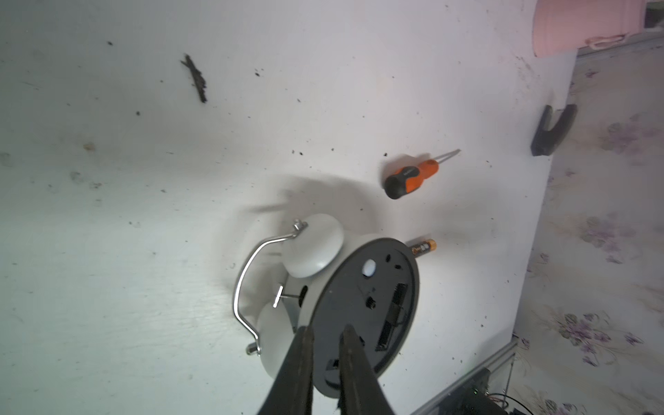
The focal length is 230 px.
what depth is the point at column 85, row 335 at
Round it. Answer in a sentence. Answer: The distance between the lens and the point at column 85, row 335 is 0.13 m.
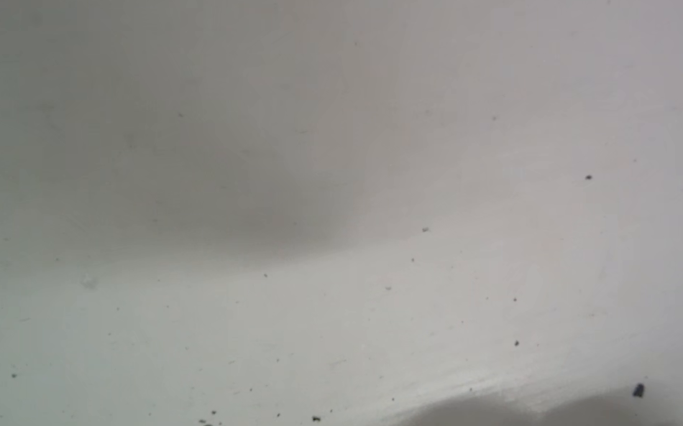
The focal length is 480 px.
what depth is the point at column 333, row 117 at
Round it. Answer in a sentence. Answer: The distance between the lens and the point at column 333, row 117 is 0.13 m.
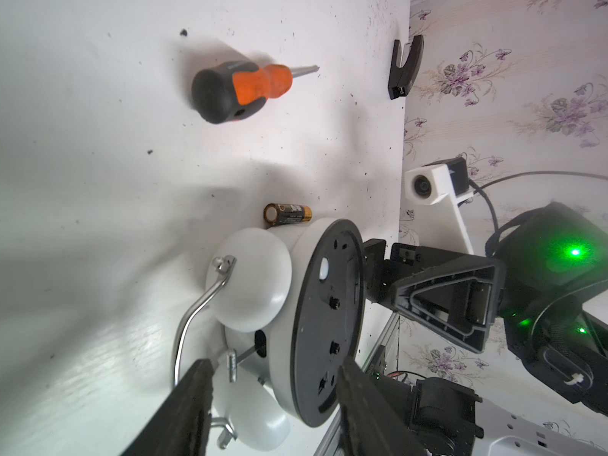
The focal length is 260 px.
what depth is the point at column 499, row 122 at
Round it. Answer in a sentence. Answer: The distance between the lens and the point at column 499, row 122 is 0.62 m.
